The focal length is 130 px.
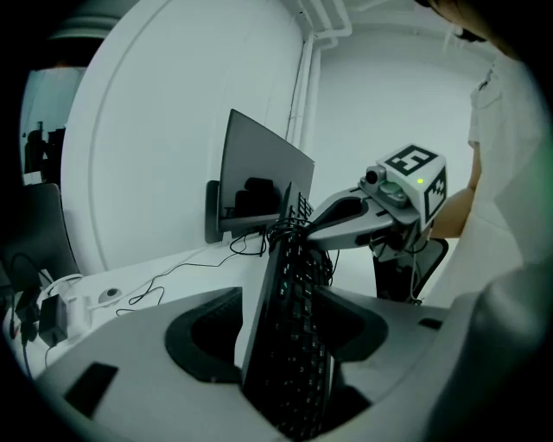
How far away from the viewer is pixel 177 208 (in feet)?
1.391

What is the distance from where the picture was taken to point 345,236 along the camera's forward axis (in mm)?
132

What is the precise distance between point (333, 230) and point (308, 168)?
68.5 cm

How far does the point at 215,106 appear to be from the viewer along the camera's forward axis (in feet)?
1.356

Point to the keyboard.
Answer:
(290,345)

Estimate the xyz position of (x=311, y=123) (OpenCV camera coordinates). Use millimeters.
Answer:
(292, -833, 927)

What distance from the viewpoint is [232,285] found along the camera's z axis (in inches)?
12.49

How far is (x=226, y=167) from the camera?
0.339m

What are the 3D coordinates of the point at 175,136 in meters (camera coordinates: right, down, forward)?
(-0.357, -0.300, 0.342)

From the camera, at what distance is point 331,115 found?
892 mm

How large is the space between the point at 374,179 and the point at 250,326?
32.8 cm

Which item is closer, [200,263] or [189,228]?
[200,263]

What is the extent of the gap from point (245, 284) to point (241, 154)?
38.2 cm

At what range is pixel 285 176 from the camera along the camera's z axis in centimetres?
57.7

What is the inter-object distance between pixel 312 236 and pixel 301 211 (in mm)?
80

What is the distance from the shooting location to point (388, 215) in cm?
11.6

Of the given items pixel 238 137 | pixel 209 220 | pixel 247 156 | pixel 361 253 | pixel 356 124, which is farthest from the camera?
pixel 356 124

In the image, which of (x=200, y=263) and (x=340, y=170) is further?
(x=340, y=170)
